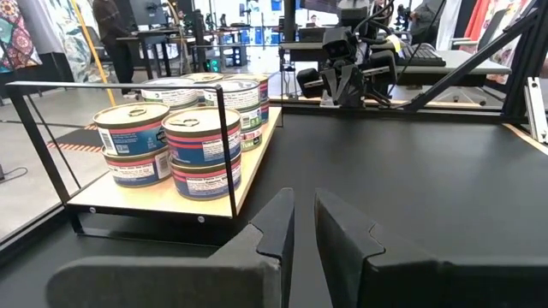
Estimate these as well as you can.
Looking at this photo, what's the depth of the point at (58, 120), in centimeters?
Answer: about 336.8 centimeters
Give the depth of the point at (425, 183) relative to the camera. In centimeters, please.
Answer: about 42.0 centimeters
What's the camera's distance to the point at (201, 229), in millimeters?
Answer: about 338 millimeters
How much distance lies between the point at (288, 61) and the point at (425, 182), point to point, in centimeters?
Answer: about 86.0 centimeters
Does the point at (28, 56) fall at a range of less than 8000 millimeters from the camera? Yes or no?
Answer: yes
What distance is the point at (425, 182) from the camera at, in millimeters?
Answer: about 422 millimeters
